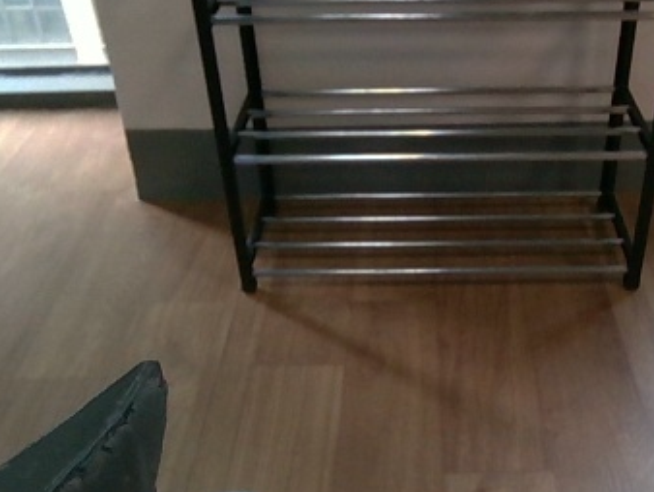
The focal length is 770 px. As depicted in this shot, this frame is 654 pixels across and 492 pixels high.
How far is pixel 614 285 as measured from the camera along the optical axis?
93.6 cm

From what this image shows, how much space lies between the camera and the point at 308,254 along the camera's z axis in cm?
103.0

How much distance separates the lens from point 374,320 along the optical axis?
922 millimetres

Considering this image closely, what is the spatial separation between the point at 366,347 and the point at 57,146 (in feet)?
2.45

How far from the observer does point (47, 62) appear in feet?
4.83

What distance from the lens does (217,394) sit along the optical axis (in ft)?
2.77

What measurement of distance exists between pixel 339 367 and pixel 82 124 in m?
0.80

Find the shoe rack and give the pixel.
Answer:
(432, 111)

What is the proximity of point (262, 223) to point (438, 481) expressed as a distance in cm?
45.9

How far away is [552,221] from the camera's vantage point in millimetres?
1043

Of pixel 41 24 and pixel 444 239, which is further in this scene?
pixel 41 24

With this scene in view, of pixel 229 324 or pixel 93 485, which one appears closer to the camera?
pixel 93 485

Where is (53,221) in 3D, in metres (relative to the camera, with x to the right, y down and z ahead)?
(-0.388, -0.036, 1.159)

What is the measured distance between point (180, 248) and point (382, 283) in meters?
0.29

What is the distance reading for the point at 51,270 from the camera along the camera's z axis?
3.465ft

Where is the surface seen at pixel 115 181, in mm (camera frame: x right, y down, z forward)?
(-326, -102, 1246)

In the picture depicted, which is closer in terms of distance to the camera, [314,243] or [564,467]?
[564,467]

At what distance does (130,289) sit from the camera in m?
1.01
